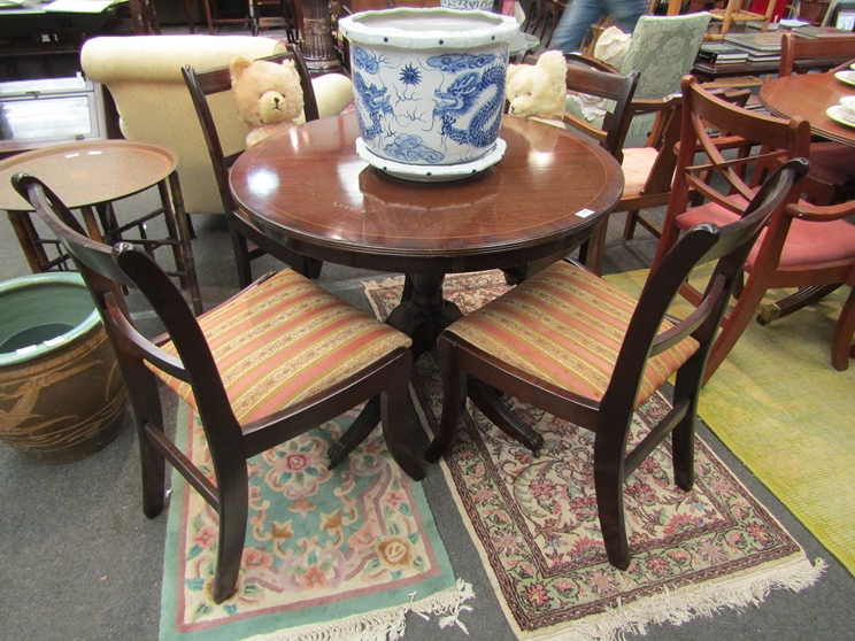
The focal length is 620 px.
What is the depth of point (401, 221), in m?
1.01
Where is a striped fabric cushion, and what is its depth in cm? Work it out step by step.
Pixel: (286, 344)
Endpoints: (155, 371), (397, 330)
Apparent size = sqrt((397 - 155)^2 + (371 - 330)^2) = 245 px
Actual size ≈ 43.3 cm
Depth = focal length * actual size / apparent size = 620 * 43.3 / 245 = 109.6 cm
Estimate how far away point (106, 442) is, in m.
1.39
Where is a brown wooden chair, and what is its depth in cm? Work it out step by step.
Pixel: (259, 381)
Endpoints: (14, 182), (421, 475)
Apparent size = sqrt((421 - 14)^2 + (475 - 182)^2) = 501 px
Actual size ≈ 84.2 cm
Depth = focal length * actual size / apparent size = 620 * 84.2 / 501 = 104.2 cm
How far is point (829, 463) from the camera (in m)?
1.40
